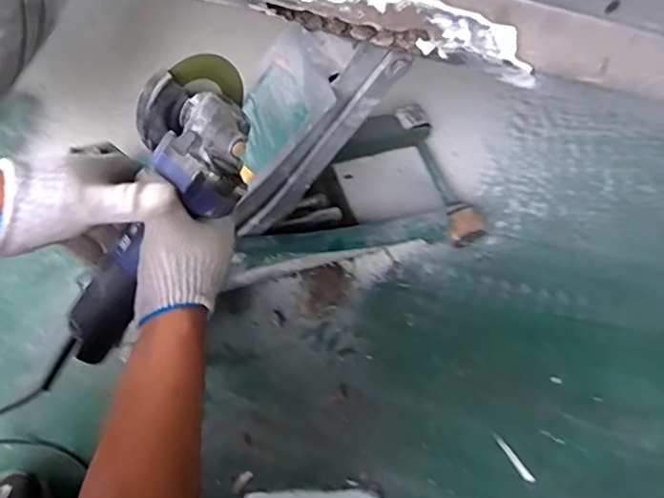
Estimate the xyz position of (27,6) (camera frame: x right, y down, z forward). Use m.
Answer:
(-0.316, -0.251, 0.547)

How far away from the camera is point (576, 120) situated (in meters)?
1.086

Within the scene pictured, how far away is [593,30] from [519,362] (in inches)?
22.54

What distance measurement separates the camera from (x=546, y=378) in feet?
2.876

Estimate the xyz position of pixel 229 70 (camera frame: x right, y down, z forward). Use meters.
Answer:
(-0.096, -0.165, 0.512)

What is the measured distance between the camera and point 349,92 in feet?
2.017

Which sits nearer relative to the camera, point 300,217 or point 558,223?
point 300,217

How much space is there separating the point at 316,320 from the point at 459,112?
509 mm

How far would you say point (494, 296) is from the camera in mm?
910

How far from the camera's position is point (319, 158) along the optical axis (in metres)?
0.679

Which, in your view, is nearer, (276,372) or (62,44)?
(276,372)

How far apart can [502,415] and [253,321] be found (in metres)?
0.390

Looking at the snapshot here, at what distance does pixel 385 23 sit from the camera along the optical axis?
431 millimetres

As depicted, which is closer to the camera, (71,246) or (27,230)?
(27,230)

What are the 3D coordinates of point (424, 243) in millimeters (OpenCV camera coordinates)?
(145, -7, 934)

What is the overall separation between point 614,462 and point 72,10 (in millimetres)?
1096

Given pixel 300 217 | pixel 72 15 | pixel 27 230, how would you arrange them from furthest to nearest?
pixel 72 15 → pixel 300 217 → pixel 27 230

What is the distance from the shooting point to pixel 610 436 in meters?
0.847

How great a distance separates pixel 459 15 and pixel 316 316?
52.3 cm

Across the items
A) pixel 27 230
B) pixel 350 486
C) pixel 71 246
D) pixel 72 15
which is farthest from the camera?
pixel 72 15

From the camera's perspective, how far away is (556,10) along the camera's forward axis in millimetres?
410

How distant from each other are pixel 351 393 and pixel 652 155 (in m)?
0.689

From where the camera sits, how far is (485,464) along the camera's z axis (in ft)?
2.652
